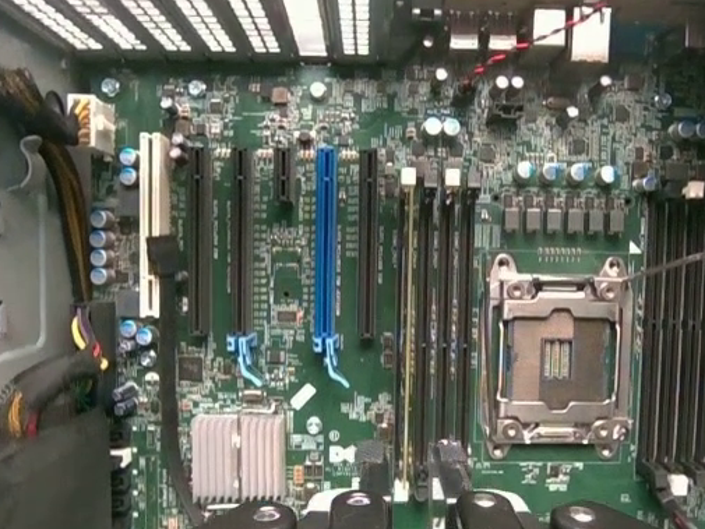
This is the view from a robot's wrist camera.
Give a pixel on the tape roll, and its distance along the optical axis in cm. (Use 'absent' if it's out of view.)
absent
does the heatsink exceed 20 cm in distance from the camera
(Use 'absent' if it's out of view.)
Yes.
Roughly how far is point (612, 309) from point (402, 208) in the actual scene?
11.5 cm.
Range to point (351, 507)?
10.5 cm.
Say the depth of the empty processor socket. (Use 'absent' if it's out of view.)
26.8 cm.
Find a thin green ram. Give the pixel, then the depth in cm. (Use 'absent' if it's out of view.)
(408, 307), 26.7 cm
